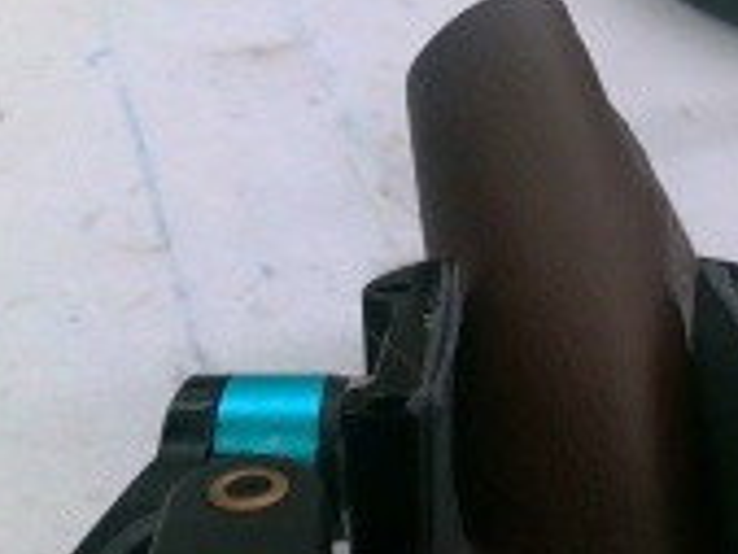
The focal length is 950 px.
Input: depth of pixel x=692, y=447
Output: Approximately 0.094 m.
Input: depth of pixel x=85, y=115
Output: Approximately 0.269 m.
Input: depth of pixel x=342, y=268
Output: Approximately 0.224 m.
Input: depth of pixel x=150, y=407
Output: Approximately 0.200 m.
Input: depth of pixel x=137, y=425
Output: Approximately 0.196 m.
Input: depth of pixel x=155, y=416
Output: Approximately 0.198 m.
